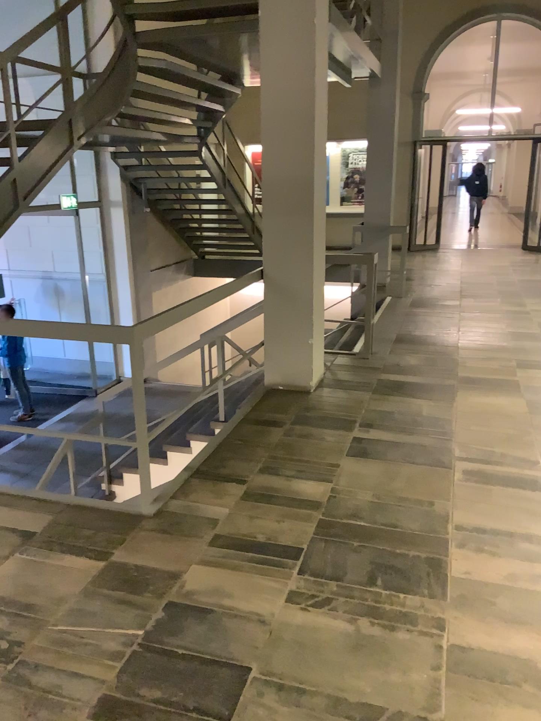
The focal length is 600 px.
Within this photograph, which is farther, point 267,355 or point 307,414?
point 267,355

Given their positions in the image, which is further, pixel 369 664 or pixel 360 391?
pixel 360 391

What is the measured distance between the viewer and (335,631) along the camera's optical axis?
2051 mm

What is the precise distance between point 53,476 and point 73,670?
1.32 meters

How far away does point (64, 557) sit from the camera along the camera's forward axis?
2488 mm

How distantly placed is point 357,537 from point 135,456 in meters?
1.16

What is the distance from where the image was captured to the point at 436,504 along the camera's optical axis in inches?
112

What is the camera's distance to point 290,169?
13.2 feet

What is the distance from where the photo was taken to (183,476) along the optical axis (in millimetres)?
3061

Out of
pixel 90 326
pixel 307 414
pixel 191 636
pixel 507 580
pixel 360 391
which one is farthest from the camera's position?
pixel 360 391

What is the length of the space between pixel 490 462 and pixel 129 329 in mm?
2045

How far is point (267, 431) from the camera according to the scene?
3709mm

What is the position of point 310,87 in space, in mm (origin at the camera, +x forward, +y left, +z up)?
(3959, -268, 1754)

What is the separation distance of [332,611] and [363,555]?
377 mm

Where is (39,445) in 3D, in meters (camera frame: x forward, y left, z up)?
(3.32, 1.27, -0.51)

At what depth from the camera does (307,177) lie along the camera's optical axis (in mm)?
4098

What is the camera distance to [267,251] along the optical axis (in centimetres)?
418

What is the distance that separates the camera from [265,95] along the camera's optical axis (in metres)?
3.89

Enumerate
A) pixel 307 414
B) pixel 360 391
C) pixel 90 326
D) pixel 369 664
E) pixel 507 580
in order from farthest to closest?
1. pixel 360 391
2. pixel 307 414
3. pixel 90 326
4. pixel 507 580
5. pixel 369 664

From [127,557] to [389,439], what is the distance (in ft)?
5.68

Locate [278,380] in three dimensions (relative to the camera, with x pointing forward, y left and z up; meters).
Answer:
(4.42, -0.07, -0.20)

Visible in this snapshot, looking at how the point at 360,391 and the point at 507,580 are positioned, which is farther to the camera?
the point at 360,391

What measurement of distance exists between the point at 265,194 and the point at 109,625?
287cm
